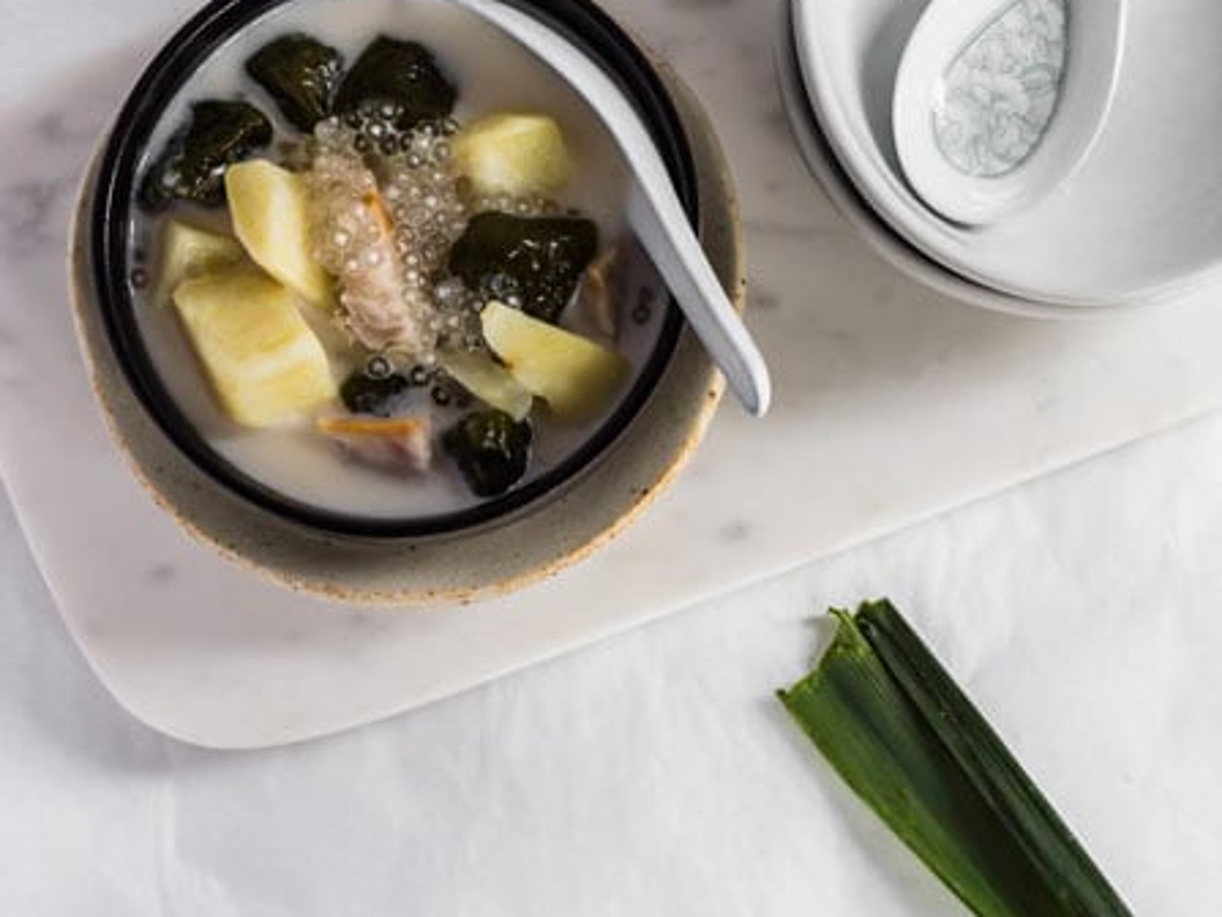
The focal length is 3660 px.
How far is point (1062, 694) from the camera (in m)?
0.736
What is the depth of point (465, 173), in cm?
66.7
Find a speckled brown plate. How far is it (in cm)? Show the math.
Location: (443, 552)
Edges: (170, 514), (721, 388)
Apparent size = √((721 - 170)² + (514 - 388)²) = 565 px
Actual size ≈ 10.5 cm
Depth = focal length × actual size / apparent size = 3660 × 10.5 / 565 = 68.0 cm
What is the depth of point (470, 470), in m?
0.670
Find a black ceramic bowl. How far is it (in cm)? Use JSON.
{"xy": [233, 20], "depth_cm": 66.5}
